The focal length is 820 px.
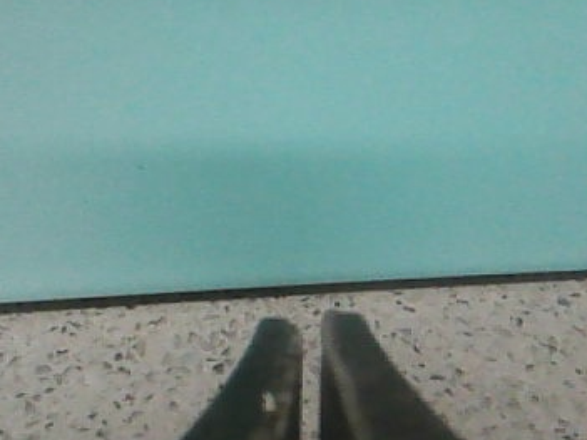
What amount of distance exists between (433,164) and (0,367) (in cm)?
9.7

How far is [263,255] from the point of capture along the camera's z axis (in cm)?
17.9

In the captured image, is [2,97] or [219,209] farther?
[219,209]

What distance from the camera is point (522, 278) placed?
20.0 centimetres

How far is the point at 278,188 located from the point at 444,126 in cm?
3.5

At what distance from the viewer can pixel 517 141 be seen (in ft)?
0.540

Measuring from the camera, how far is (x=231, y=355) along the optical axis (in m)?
0.178

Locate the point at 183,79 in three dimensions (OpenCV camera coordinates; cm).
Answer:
(-1.9, -2.5, 14.4)

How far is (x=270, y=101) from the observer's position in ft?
0.492

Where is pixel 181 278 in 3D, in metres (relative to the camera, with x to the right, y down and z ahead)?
(-0.024, 0.013, 0.181)

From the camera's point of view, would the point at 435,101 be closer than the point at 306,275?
Yes

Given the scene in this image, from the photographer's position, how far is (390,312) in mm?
189

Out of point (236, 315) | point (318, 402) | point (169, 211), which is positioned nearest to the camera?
point (318, 402)

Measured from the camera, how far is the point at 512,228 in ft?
0.601

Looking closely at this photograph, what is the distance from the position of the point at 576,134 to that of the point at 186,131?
0.256ft

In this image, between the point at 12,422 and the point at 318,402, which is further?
the point at 12,422

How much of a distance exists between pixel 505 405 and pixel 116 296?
0.088 metres

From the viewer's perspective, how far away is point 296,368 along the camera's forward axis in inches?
3.84

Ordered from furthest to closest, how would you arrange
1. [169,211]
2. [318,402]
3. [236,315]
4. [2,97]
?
1. [236,315]
2. [169,211]
3. [2,97]
4. [318,402]

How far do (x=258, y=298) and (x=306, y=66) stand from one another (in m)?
0.065

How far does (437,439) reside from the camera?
8.0 centimetres

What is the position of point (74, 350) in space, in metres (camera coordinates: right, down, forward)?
(-0.046, 0.027, 0.177)
